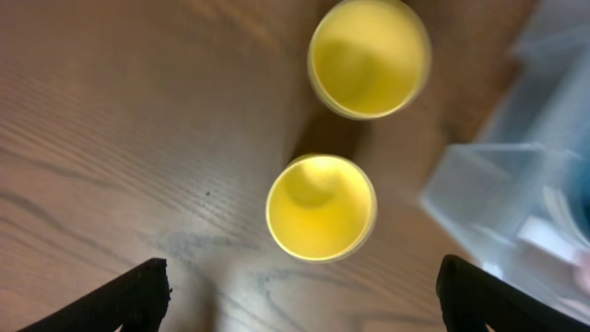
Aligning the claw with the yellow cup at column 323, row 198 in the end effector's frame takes 25 millimetres right and 84 millimetres down.
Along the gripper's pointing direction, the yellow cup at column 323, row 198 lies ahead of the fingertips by 176 millimetres.
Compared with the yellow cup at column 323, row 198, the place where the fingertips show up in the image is lower.
